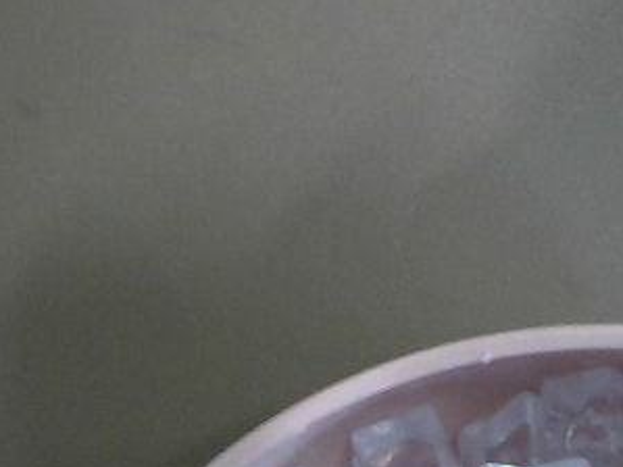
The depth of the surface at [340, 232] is 251 mm.
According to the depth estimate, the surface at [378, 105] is 248 mm from the camera.
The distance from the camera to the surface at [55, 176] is 257 mm.
